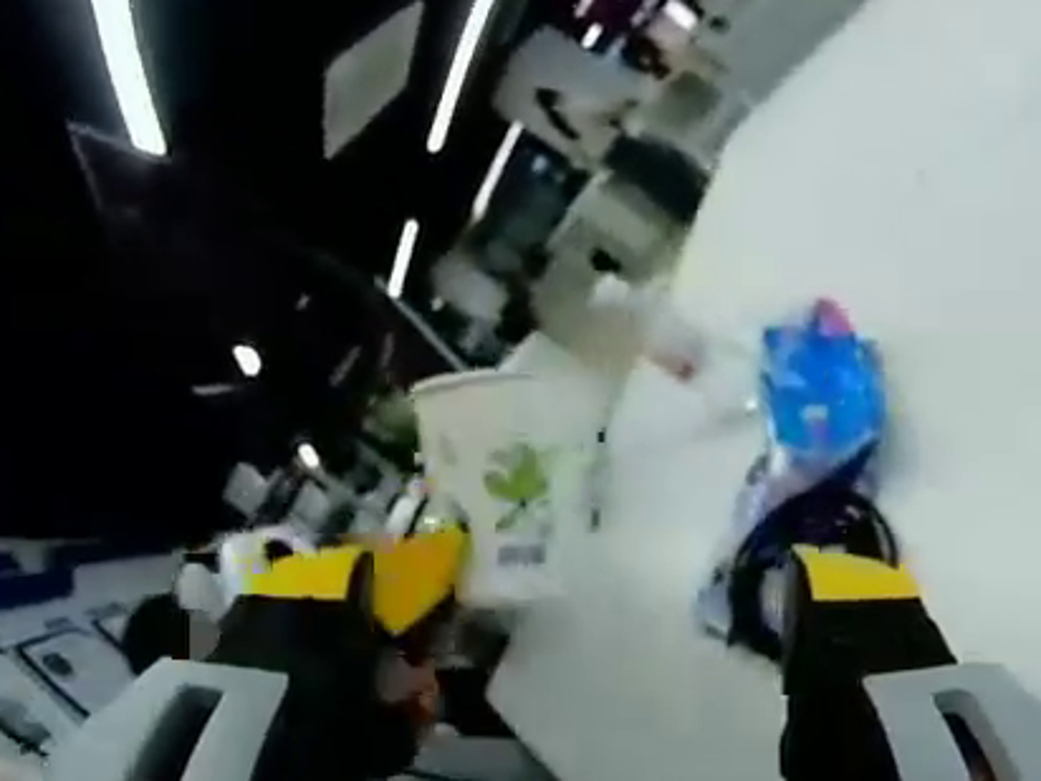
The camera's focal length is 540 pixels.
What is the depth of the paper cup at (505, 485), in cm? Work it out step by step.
True size ≈ 5.3 cm
Edge pixels: (439, 497), (584, 473)
Size in pixels = √((584 - 439)² + (497 - 473)²) = 147 px
Depth = focal length · true size / size in pixels = 540 · 5.3 / 147 = 19.5 cm
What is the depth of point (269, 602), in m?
0.07
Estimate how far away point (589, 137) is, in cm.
375.4
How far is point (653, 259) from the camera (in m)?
4.51
